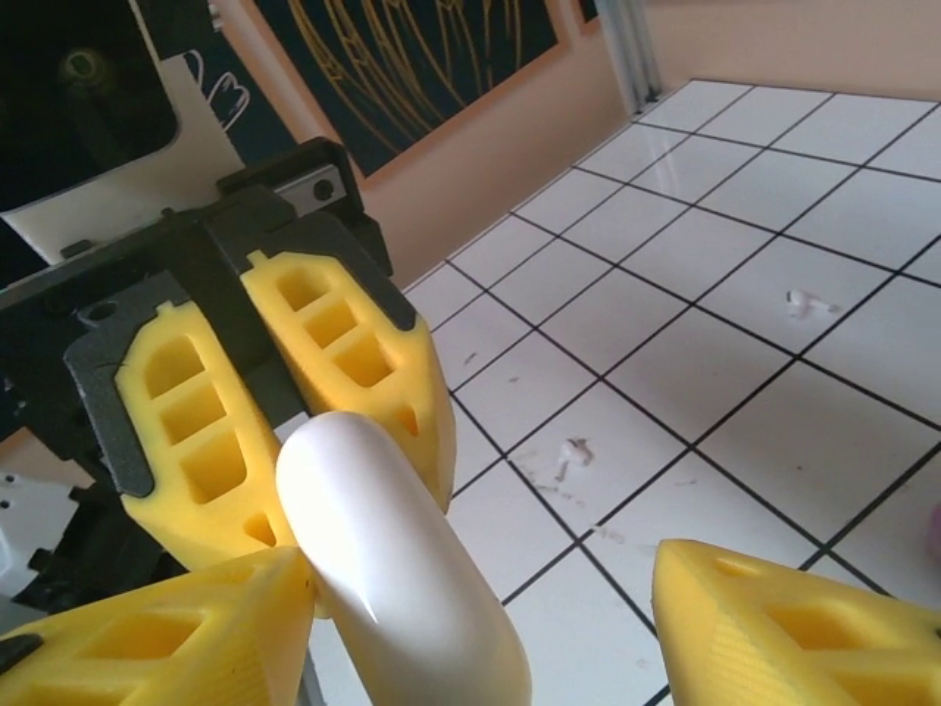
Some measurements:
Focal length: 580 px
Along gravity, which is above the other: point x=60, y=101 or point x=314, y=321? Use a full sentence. Of point x=60, y=101 and point x=314, y=321, point x=60, y=101 is higher.
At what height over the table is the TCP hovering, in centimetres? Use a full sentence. The tool tip's height over the table is 26.5 cm.
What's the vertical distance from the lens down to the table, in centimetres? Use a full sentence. The lens's height over the table is 34.6 cm.
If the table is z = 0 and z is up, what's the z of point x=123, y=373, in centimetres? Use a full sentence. Relative to the table, the height of point x=123, y=373 is 30.5 cm.
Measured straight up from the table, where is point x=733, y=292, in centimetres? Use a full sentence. Relative to the table, the height of point x=733, y=292 is 0.0 cm.
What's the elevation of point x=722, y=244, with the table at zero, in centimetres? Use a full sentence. Relative to the table, the height of point x=722, y=244 is 0.0 cm.
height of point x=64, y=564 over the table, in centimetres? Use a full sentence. Relative to the table, the height of point x=64, y=564 is 14.5 cm.
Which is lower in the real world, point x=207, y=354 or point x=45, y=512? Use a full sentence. Of point x=207, y=354 and point x=45, y=512, point x=45, y=512 is lower.
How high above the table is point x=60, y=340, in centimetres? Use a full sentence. Measured up from the table, point x=60, y=340 is at 30.8 cm.
